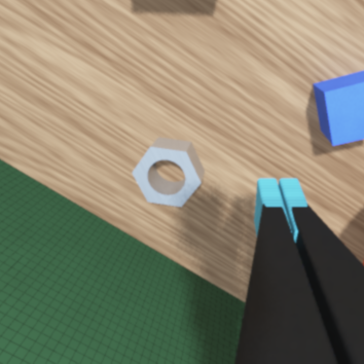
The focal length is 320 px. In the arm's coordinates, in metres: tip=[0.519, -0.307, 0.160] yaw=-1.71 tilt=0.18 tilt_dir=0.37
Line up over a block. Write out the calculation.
Block: at (353, 107)
Spot straight below the gripper: (262, 133)
Offset right in the image ≈ 0.043 m
Offset up in the image ≈ 0.024 m
Image right, in the arm's axes = (cos(yaw), sin(yaw)) = (cos(-1.71), sin(-1.71)) = (-0.139, -0.990)
Image up, in the arm's axes = (-sin(yaw), cos(yaw)) = (0.990, -0.139)
Move = offset right × image right + offset up × image up = 0.043 × (-0.139, -0.990) + 0.024 × (0.990, -0.139) = (0.018, -0.046) m
New position = tip + move = (0.519, -0.307) + (0.018, -0.046) = (0.537, -0.353) m
Length of the move = √(0.018² + (-0.046)²) = 0.049 m
Lined up already (within 0.02 m)? 0.049 ≥ 0.02, so no
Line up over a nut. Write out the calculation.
Nut: at (162, 186)
Spot straight below the gripper: (262, 133)
Offset right in the image ≈ -0.065 m
Offset up in the image ≈ -0.035 m
Image right, in the arm's axes = (cos(yaw), sin(yaw)) = (cos(-1.71), sin(-1.71)) = (-0.139, -0.990)
Image up, in the arm's axes = (-sin(yaw), cos(yaw)) = (0.990, -0.139)
Move = offset right × image right + offset up × image up = -0.065 × (-0.139, -0.990) + (-0.035) × (0.990, -0.139) = (-0.026, 0.069) m
New position = tip + move = (0.519, -0.307) + (-0.026, 0.069) = (0.493, -0.238) m
Length of the move = √((-0.026)² + 0.069²) = 0.074 m
Lined up already (within 0.02 m)? 0.074 ≥ 0.02, so no
